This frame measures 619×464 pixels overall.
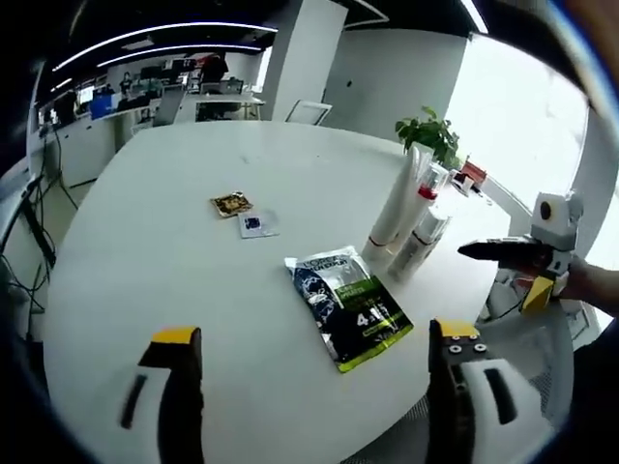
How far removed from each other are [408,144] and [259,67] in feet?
19.00

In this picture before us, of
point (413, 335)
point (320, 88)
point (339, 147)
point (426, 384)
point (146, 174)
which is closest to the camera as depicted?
point (426, 384)

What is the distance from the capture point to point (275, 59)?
2.10 metres

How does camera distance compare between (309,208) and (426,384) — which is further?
(309,208)

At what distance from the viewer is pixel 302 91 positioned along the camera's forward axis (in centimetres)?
239.1

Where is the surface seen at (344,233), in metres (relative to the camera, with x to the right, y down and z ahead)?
(0.055, 0.004, 0.353)

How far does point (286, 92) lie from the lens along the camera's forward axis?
2.29 metres

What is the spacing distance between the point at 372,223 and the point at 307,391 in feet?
1.07

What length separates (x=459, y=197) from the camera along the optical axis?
0.82 m

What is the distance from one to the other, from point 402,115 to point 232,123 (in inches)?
93.75

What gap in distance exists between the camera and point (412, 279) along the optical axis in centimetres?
29.9

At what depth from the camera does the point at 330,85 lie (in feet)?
9.99

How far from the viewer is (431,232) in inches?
8.99

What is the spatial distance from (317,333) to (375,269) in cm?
14.3

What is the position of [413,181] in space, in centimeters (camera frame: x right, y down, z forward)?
(12.7, -6.3, 23.2)

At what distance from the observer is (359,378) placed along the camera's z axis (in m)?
0.17

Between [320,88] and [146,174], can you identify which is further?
[320,88]

